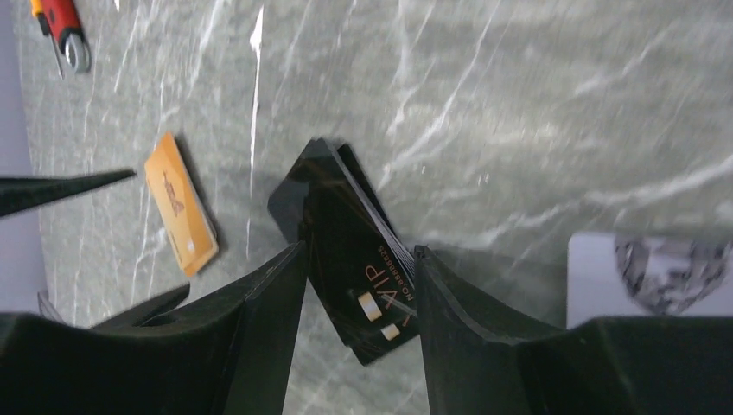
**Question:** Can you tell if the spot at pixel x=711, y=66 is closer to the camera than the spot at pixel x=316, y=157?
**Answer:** yes

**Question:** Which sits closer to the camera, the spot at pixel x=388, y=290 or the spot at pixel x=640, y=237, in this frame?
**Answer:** the spot at pixel x=640, y=237

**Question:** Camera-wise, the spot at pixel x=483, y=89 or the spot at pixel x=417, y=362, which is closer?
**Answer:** the spot at pixel x=483, y=89

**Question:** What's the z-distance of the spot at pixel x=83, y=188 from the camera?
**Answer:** 0.166 m

